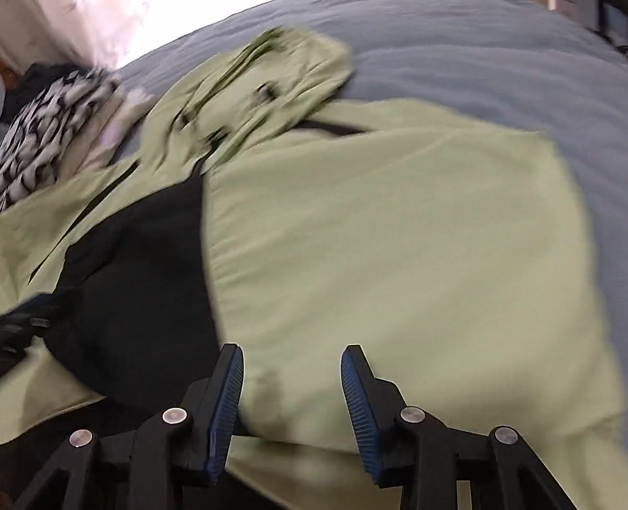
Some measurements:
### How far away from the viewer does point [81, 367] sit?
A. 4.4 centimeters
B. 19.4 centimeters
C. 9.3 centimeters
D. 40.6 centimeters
B

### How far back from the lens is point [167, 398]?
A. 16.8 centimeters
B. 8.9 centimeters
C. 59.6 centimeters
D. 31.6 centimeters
A

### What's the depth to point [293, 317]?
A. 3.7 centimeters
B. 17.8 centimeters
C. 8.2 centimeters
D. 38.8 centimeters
B

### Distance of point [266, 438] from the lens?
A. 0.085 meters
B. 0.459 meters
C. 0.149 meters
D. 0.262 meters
C

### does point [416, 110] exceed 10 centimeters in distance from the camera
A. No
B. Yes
B

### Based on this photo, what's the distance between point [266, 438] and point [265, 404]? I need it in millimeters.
20 millimeters

